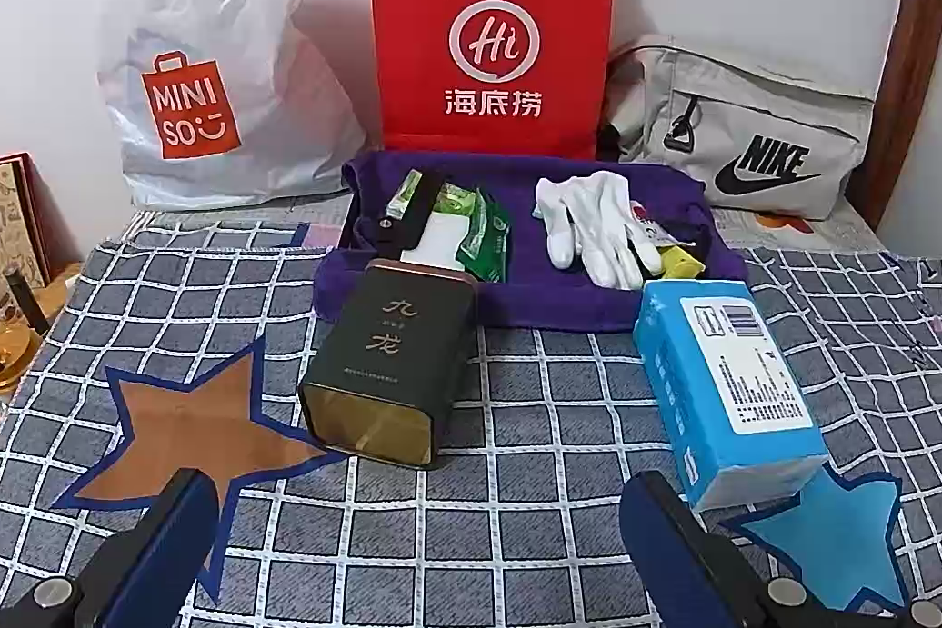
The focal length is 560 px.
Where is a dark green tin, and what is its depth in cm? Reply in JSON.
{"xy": [393, 363], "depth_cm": 31.6}
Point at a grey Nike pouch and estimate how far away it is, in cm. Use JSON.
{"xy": [746, 131], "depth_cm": 49.5}
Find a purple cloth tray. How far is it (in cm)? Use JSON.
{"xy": [520, 311], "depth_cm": 41.0}
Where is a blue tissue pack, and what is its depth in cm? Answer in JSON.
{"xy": [727, 391], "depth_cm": 30.1}
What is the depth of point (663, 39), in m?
0.48
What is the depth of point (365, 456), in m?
0.34
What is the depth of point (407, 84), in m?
0.52
